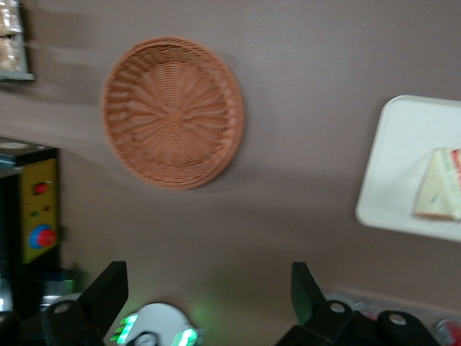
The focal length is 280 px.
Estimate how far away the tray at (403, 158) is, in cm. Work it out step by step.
True size ≈ 27.0 cm
Edge pixels: (407, 231), (424, 97)
Size in the image = √((424 − 407)² + (231 − 97)²) = 135 px
Distance = focal length × true size ÷ size in the image = 280 × 27.0 ÷ 135 = 56.0 cm
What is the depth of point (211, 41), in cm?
55.0
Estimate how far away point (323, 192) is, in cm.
59.2
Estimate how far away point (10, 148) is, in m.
0.594
